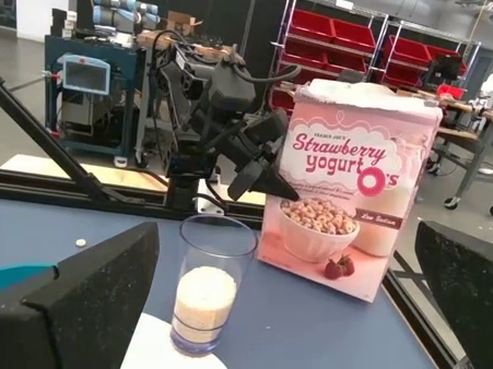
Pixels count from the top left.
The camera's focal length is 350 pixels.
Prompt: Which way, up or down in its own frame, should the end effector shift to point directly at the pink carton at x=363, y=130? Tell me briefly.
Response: It's down in the gripper's frame.

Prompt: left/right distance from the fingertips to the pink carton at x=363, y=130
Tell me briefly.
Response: Maybe 14.2 cm to the right.

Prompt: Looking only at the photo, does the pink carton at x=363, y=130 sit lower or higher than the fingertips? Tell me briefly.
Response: The pink carton at x=363, y=130 is higher in the photo.

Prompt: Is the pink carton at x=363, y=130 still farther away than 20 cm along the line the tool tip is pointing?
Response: Yes

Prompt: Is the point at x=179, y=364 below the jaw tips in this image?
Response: Yes.

